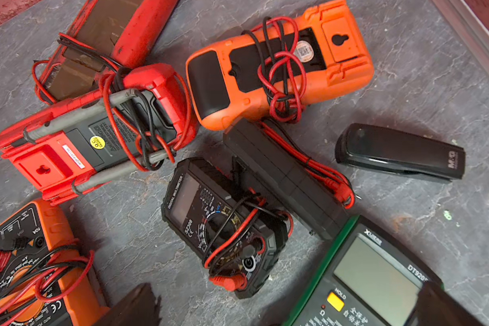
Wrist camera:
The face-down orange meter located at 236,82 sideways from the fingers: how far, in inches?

left 1.7 inches

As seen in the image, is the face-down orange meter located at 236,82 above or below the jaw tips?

above

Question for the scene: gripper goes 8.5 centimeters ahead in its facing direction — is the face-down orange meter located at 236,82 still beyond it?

yes

